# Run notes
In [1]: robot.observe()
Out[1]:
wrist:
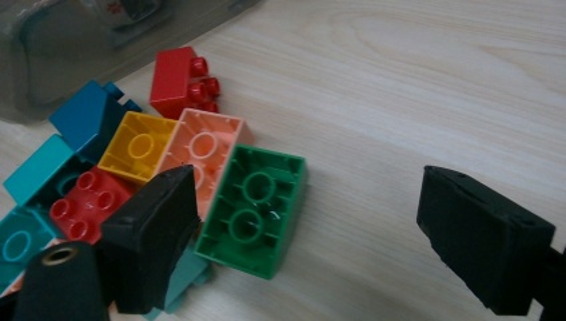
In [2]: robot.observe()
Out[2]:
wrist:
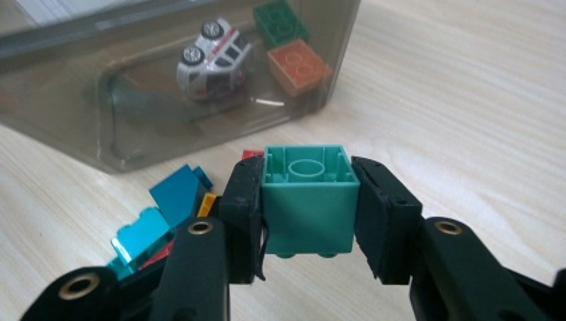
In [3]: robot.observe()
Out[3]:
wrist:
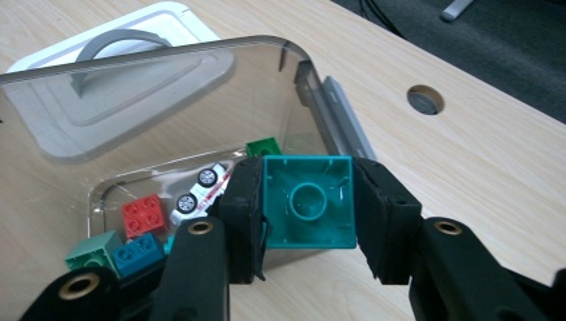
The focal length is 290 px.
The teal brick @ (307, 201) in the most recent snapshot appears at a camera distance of ten centimetres.
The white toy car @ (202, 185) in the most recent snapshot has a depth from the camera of twenty-five centimetres.
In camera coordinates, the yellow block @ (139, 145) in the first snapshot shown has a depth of fourteen centimetres.
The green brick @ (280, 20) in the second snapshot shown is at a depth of fourteen centimetres.
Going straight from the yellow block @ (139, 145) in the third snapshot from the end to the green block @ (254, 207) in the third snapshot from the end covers seven centimetres.
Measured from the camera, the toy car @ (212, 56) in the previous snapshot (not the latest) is fourteen centimetres away.
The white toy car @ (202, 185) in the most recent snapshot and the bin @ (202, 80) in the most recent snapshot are nine centimetres apart.
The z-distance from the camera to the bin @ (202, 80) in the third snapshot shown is twenty-four centimetres.
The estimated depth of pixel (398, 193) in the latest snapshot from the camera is eight centimetres.
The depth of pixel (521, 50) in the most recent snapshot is one hundred thirty-eight centimetres.
